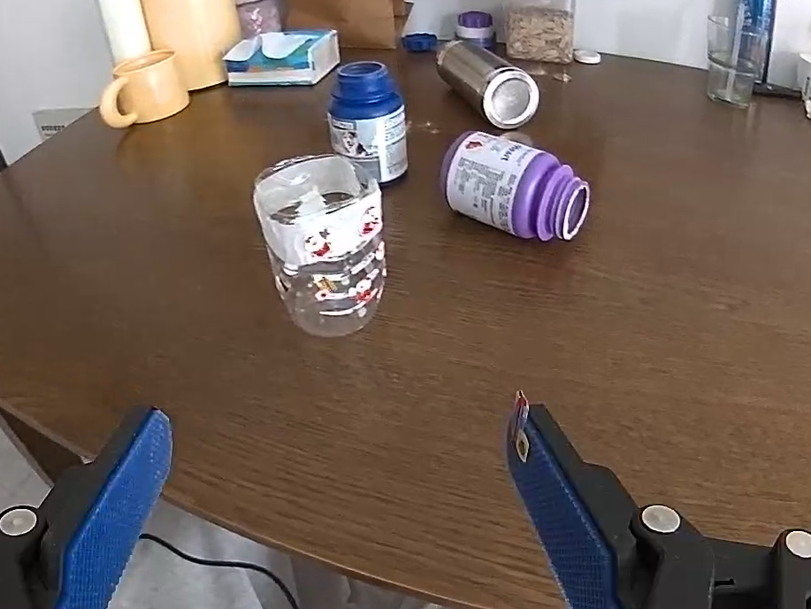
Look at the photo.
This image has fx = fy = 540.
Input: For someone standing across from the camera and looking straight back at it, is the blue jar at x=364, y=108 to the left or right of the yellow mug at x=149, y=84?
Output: Left
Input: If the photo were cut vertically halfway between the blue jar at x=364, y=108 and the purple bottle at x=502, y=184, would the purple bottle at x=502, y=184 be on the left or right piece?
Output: Right
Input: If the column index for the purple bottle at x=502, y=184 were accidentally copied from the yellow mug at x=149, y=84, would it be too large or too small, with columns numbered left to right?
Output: Too small
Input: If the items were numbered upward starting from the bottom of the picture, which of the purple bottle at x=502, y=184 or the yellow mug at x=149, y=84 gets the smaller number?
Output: The purple bottle
